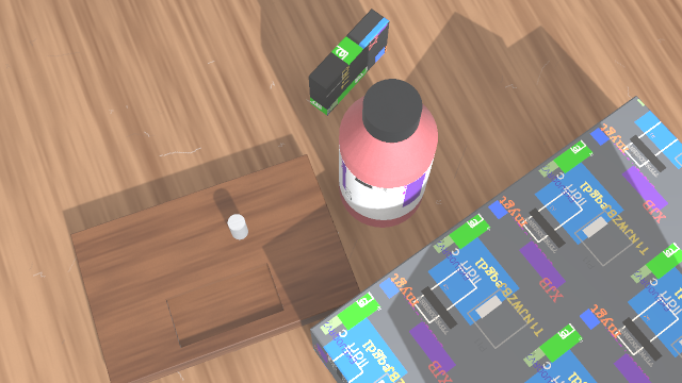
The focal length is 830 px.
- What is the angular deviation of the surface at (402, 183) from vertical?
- 1 deg
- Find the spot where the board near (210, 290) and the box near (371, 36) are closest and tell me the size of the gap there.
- 3.6 cm
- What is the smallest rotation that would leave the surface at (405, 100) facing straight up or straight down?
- 0 deg
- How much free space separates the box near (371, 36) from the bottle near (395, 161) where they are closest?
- 3.4 cm
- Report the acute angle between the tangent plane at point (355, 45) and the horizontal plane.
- 1 deg
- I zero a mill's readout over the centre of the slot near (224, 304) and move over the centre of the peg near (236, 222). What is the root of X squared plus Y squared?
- 4.5 cm
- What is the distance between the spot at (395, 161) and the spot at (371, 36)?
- 11.9 cm
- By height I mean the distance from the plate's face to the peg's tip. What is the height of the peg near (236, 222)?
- 1.8 cm
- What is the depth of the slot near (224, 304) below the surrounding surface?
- 0.4 cm
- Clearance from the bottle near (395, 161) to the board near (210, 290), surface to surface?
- 1.1 cm
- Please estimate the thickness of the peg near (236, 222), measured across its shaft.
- 1.0 cm
